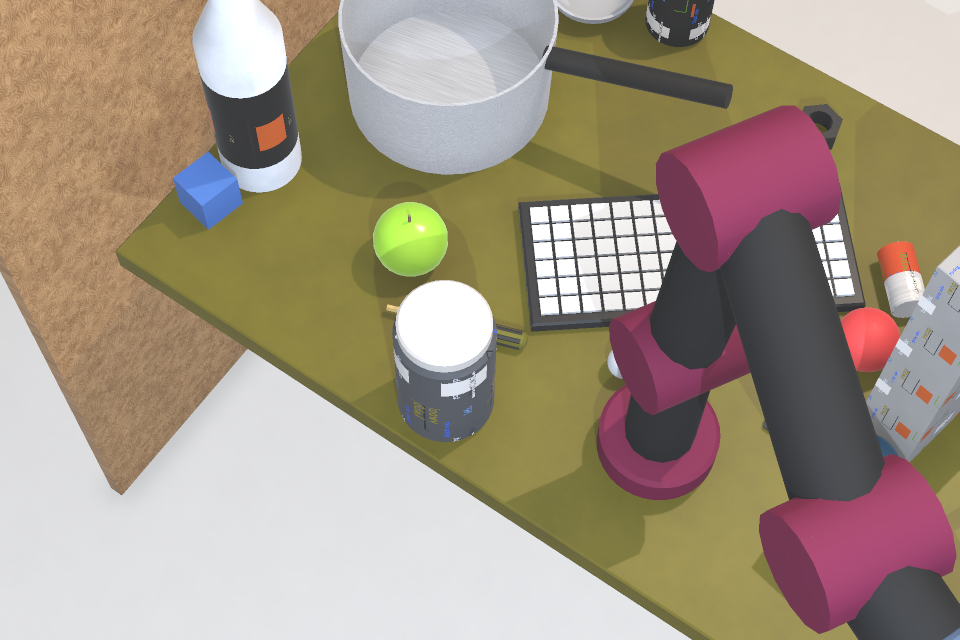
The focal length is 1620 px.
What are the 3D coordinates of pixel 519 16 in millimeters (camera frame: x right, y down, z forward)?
(38, -295, 1575)

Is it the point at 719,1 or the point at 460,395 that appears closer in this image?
the point at 460,395

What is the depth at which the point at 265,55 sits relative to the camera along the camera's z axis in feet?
4.44

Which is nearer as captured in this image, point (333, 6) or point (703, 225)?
point (703, 225)

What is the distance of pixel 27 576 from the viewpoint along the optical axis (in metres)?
2.24

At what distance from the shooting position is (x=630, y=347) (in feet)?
3.96

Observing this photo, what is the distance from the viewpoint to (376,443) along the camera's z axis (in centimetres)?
234.2

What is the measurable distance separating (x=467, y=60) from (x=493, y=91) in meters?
0.04

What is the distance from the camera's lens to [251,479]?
2314mm

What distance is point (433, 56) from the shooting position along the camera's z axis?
158.5 cm

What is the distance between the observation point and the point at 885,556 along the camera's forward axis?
921mm

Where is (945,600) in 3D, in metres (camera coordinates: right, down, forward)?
(0.266, 0.161, 0.928)

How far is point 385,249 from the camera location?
143.3 cm

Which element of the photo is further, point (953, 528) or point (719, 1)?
point (719, 1)

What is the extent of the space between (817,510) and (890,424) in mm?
439

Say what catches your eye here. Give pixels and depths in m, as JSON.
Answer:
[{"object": "ball", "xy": [870, 337], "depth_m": 1.389}, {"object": "cube", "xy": [208, 190], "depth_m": 1.467}]

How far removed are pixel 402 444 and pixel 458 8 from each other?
46.3 cm

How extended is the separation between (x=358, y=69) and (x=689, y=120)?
33.2 centimetres
